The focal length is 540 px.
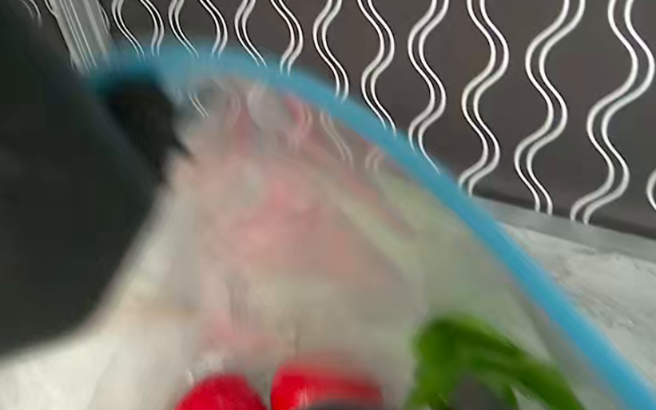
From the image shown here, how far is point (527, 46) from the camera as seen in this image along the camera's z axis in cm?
39.4

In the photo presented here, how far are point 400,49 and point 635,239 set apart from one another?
0.677ft

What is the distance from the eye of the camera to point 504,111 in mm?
433

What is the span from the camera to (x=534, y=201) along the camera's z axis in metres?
0.470

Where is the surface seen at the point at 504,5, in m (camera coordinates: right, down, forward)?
(0.118, -0.131, 0.382)

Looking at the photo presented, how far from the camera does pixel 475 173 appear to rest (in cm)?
47.8

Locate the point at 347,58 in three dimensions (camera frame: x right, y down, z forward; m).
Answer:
(0.014, -0.120, 0.459)

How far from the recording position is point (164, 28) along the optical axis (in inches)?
20.74

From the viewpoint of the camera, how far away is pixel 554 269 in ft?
1.337

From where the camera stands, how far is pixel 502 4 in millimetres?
382

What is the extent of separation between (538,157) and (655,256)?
9.1cm

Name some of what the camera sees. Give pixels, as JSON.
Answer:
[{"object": "green vegetable", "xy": [504, 373]}]

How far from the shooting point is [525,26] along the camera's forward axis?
15.19 inches
